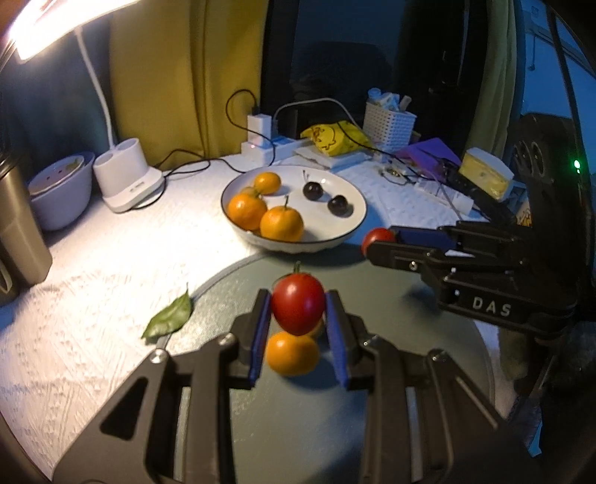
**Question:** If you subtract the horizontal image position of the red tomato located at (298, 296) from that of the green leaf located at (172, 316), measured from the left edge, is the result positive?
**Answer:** No.

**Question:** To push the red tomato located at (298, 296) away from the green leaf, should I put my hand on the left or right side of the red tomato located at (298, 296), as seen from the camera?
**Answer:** Left.

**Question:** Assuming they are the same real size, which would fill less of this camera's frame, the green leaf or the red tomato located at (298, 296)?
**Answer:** The green leaf.

